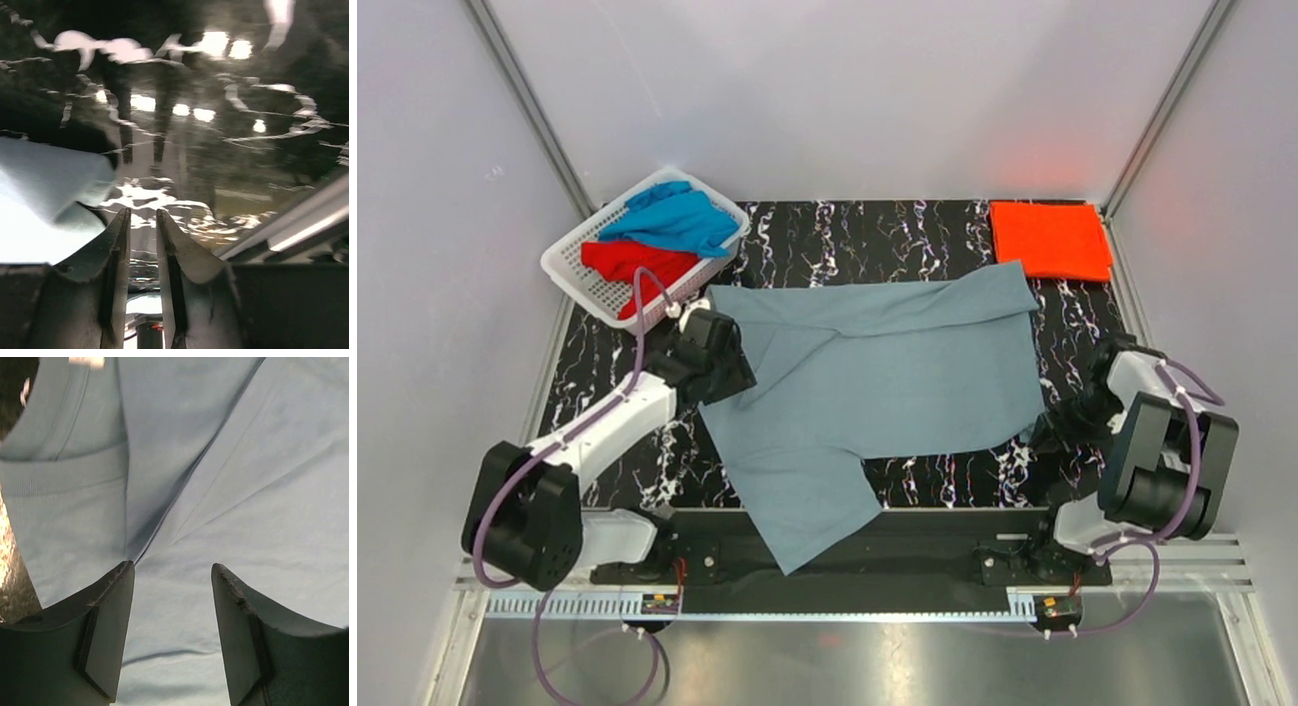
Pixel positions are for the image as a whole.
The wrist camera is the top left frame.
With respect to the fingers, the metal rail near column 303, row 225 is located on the right.
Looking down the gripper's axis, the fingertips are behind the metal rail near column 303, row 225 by 1.2 in.
